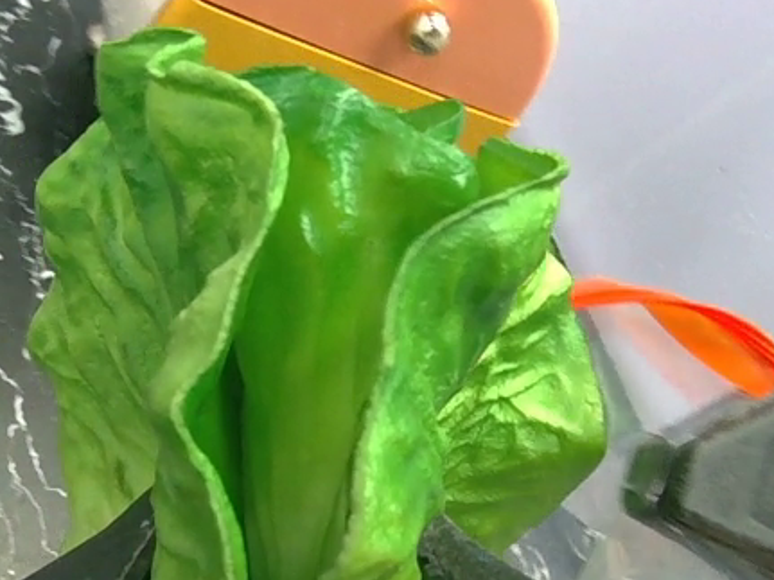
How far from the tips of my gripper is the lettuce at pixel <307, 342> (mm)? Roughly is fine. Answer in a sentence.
The distance from the fingertips to the lettuce at pixel <307, 342> is 69 millimeters.
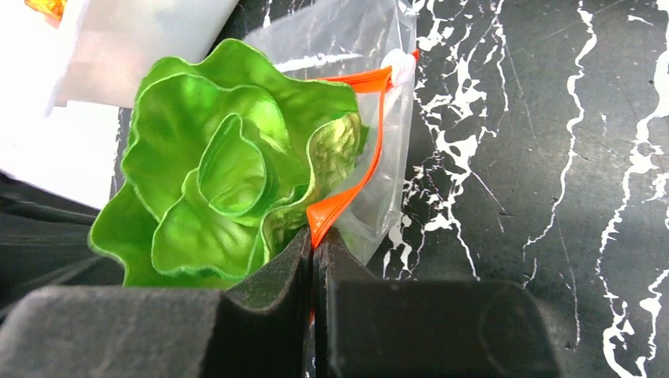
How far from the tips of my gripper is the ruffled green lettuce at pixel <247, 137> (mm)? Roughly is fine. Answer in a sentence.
The distance from the fingertips to the ruffled green lettuce at pixel <247, 137> is 49 millimeters.
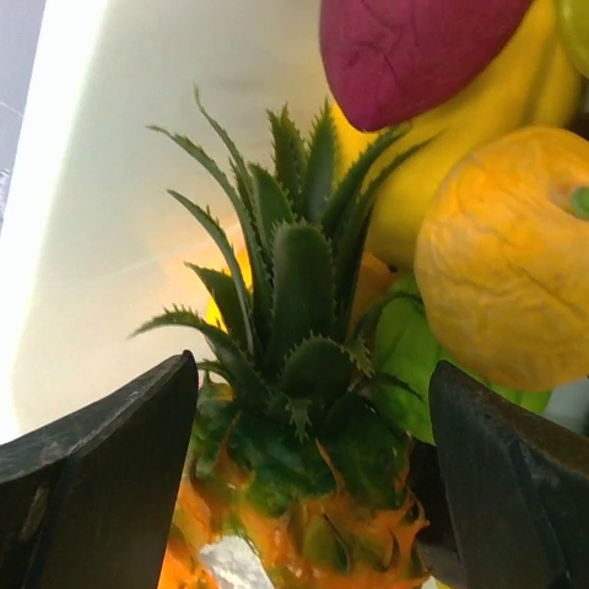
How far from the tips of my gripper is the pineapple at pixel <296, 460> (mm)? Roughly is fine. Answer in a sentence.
The distance from the fingertips to the pineapple at pixel <296, 460> is 26 millimeters.
